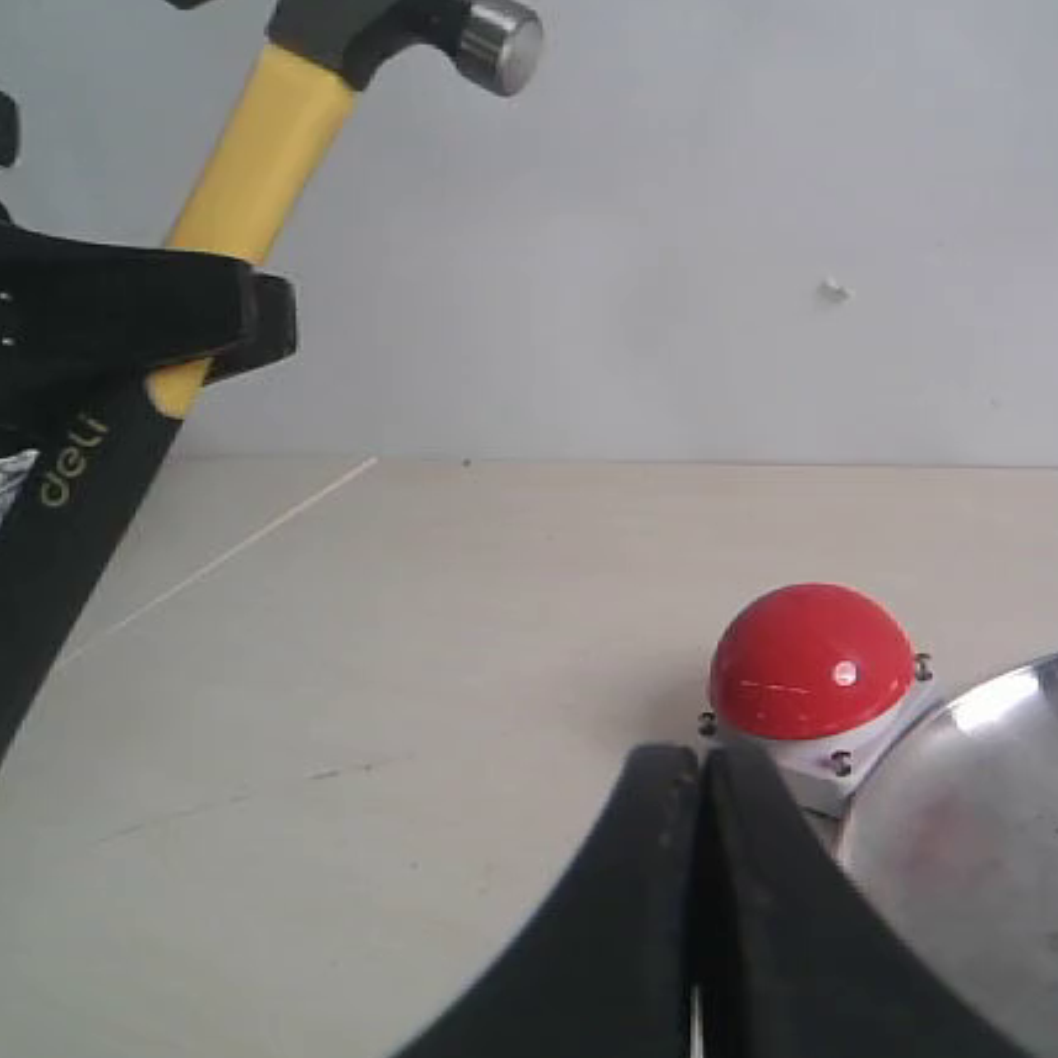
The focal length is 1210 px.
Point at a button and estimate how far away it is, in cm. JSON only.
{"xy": [812, 667], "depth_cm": 52.2}
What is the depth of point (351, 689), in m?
0.736
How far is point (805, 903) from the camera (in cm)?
8.6
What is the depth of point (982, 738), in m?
0.547
